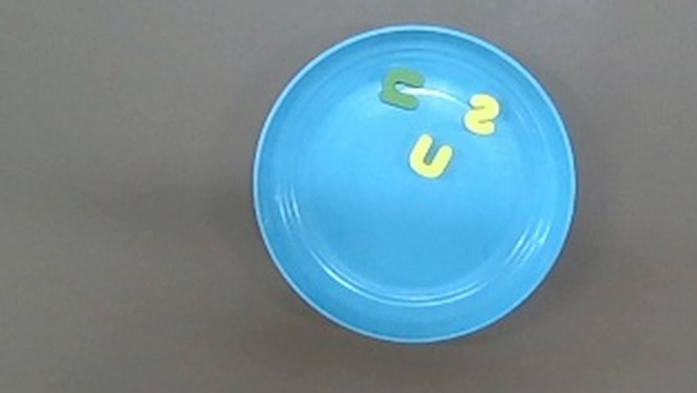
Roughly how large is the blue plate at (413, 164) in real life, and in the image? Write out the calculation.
Real span ≈ 19.8 cm
Opposite edges: (254, 184), (574, 184)
Span in pixels = 574 − 254 = 320 px
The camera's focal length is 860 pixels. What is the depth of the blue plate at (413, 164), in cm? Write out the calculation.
Depth = focal length × real span ÷ span in pixels = 860 × 19.8 ÷ 320 = 53.2 cm
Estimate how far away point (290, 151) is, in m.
0.54
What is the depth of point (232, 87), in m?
0.54
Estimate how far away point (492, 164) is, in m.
0.54
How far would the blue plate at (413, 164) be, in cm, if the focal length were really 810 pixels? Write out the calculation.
Depth = focal length × real span ÷ span in pixels = 810 × 19.8 ÷ 320 = 50.1 cm
